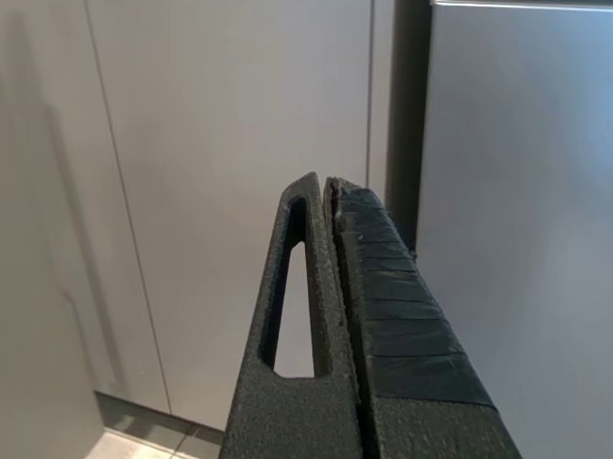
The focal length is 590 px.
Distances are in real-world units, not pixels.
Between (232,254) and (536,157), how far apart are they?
39.3 centimetres

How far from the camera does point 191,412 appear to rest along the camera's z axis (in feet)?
3.093

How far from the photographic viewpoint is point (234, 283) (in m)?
0.759

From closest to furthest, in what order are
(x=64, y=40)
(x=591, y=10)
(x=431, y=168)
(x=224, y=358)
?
(x=591, y=10) < (x=431, y=168) < (x=64, y=40) < (x=224, y=358)

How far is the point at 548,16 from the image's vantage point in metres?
0.411

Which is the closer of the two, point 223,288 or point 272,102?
point 272,102

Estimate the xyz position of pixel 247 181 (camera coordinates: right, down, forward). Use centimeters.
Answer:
(-6.9, -5.4, 66.9)

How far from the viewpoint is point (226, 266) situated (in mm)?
748

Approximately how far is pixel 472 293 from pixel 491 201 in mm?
99

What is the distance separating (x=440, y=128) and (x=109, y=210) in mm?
469

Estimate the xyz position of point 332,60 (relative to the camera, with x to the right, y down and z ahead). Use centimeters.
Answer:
(2.4, -16.4, 56.4)

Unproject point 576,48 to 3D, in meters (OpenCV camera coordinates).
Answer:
(0.188, -0.127, 0.413)

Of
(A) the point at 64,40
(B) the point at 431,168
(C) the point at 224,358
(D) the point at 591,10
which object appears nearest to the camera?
(D) the point at 591,10

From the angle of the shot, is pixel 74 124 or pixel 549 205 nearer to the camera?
pixel 549 205

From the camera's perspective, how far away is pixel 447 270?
553mm

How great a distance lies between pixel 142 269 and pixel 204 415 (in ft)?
0.920

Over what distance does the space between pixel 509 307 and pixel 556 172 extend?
142 mm

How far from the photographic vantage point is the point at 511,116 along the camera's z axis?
0.458 m

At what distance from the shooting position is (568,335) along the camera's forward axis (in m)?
0.531

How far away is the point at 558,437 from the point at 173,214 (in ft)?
1.631

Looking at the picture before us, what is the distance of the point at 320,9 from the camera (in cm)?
54.3

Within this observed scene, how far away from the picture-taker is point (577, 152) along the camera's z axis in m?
0.449

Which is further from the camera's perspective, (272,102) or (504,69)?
(272,102)
